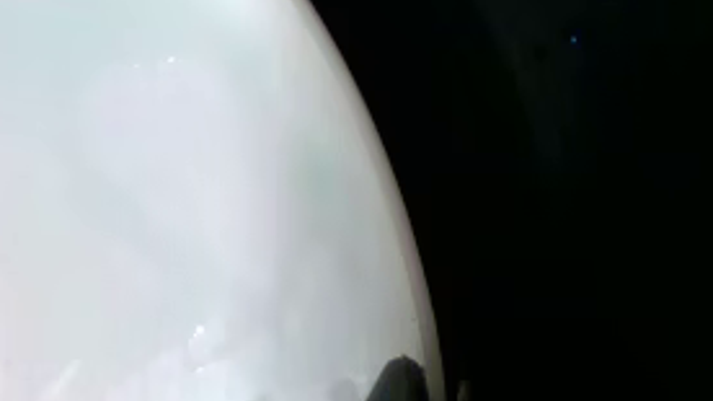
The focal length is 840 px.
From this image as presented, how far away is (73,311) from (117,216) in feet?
0.052

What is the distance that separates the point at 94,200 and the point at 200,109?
21 millimetres

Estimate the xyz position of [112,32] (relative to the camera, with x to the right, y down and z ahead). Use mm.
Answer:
(-34, -23, 117)

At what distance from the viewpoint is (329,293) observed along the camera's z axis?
108 millimetres

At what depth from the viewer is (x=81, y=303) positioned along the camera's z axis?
0.123 metres

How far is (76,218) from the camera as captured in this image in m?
0.123

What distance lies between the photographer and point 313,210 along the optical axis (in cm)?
10.8

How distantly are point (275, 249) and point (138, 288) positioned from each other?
22 millimetres

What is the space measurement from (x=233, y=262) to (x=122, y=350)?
0.022 meters

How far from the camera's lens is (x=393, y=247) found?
0.101 metres

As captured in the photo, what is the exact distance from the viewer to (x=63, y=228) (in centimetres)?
12.4

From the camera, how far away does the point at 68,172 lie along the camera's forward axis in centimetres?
12.2

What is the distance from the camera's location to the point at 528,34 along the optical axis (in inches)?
3.98

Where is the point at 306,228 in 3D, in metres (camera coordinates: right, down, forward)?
(-0.006, 0.003, 0.109)

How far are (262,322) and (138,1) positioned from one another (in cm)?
4.6

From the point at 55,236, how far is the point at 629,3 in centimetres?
8.5

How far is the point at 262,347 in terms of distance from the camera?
11.3 centimetres

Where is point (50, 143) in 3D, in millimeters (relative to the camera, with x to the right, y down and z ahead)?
(-43, -8, 123)
